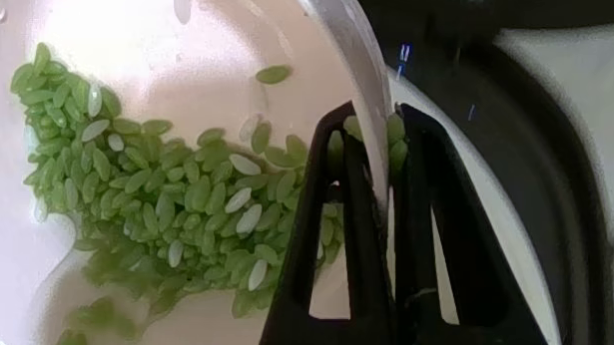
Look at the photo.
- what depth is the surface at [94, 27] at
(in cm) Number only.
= 16.9
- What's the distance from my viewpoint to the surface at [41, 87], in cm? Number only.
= 17.3
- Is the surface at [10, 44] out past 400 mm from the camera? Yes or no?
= no
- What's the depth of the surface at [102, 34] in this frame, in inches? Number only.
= 6.7
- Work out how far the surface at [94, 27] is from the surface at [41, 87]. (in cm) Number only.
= 2.2
